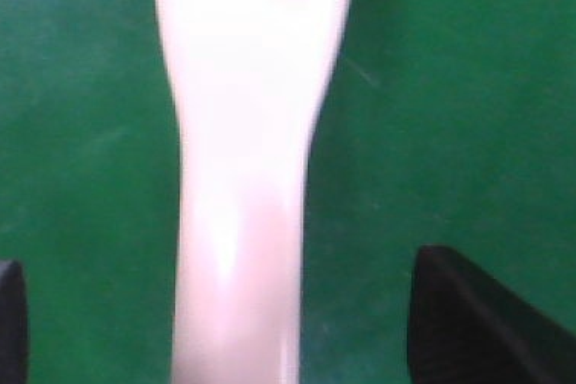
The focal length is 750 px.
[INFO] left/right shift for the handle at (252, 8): 0.3 inches to the right
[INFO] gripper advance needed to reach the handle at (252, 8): 1.6 inches
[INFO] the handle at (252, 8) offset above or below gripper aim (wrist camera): 1.6 inches up
